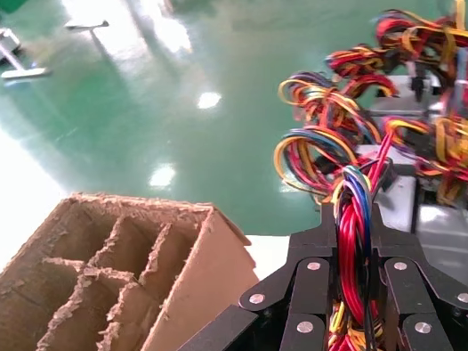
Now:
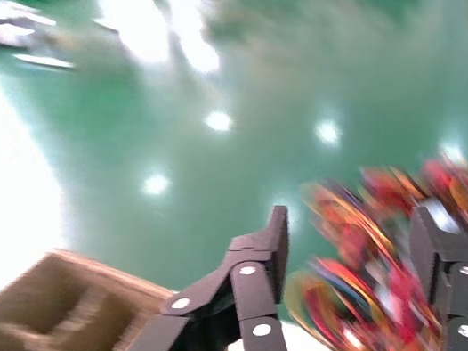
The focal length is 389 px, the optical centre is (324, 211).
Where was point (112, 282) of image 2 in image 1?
[131, 208]
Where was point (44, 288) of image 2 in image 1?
[73, 226]
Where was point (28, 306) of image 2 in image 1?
[63, 242]
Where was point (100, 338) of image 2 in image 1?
[130, 257]
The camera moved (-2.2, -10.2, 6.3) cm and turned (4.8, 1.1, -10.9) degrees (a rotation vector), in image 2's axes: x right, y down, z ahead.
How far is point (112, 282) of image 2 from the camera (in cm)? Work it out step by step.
In image 1: (131, 208)
Lens distortion: small
Corrected for the turn = (131, 208) rotated by (-4.8, -1.1, 10.9) degrees = (123, 203)
Parallax in y = 203 - 282 = -79 px
Pixels from centre = 203 - 211 = -8 px
Depth = (focal length · move down - pixels from centre · move ahead) / parallax = (389 · (-10.2) - (-8) · 6.3) / (-79) = (-3967.8 - (-50.4)) / (-79) = -3917.4 / (-79) = 49.6 cm
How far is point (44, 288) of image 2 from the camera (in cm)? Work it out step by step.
In image 1: (73, 226)
Lens distortion: small
Corrected for the turn = (73, 226) rotated by (-4.8, -1.1, 10.9) degrees = (61, 210)
Parallax in y = 210 - 288 = -78 px
Pixels from centre = 210 - 211 = -1 px
Depth = (focal length · move down - pixels from centre · move ahead) / parallax = (389 · (-10.2) - (-1) · 6.3) / (-78) = (-3967.8 - (-6.3)) / (-78) = -3961.5 / (-78) = 50.8 cm
